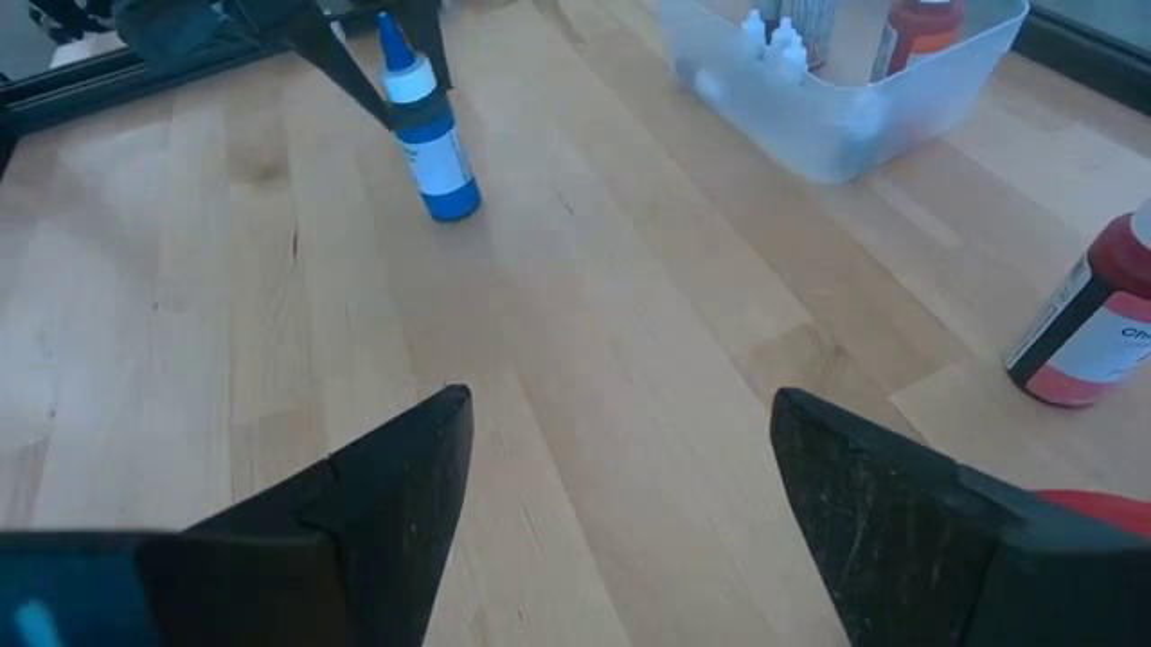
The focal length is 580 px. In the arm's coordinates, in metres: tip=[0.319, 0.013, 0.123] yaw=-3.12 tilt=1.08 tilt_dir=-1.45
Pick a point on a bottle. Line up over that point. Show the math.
Bottle: pixel (418, 97)
Where the gripper would land: (668, 608)
Error right in the image ~ -0.100 m
Error up in the image ~ 0.224 m
Image right, in the arm's axes = (cos(yaw), sin(yaw)) = (cos(-3.12), sin(-3.12)) = (-1.000, -0.022)
Image up, in the arm's axes = (-sin(yaw), cos(yaw)) = (0.022, -1.000)
Move = error right * image right + error up * image up = -0.100 * (-1.000, -0.022) + 0.224 * (0.022, -1.000) = (0.105, -0.222) m
Goal = tip + move = (0.319, 0.013) + (0.105, -0.222) = (0.424, -0.209) m
Length of the move = sqrt(0.105**2 + (-0.222)**2) = 0.246 m
Lined up before moving (within 0.02 m)? 0.246 >= 0.02, so no
